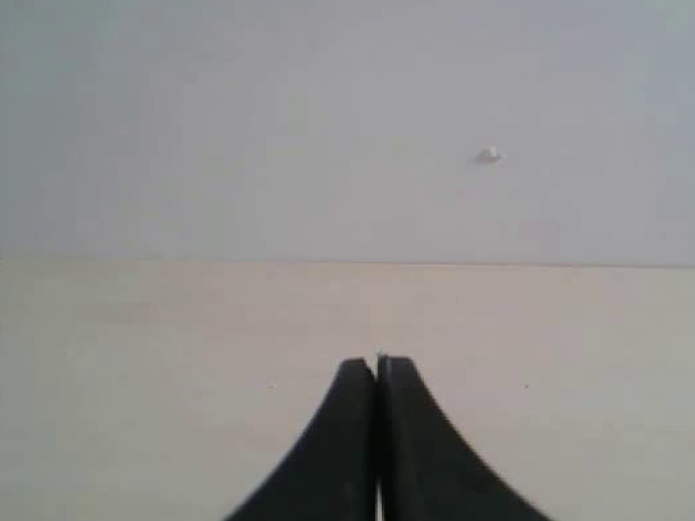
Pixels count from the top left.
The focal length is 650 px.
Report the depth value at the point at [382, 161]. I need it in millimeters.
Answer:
Maybe 640 mm.
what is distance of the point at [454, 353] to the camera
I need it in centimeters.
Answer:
Roughly 55.2 cm.
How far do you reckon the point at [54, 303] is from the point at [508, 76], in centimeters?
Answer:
~47.6 cm
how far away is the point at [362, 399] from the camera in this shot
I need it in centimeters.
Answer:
Approximately 9.9 cm.
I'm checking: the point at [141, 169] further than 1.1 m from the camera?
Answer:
No
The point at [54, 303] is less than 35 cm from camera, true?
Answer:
No
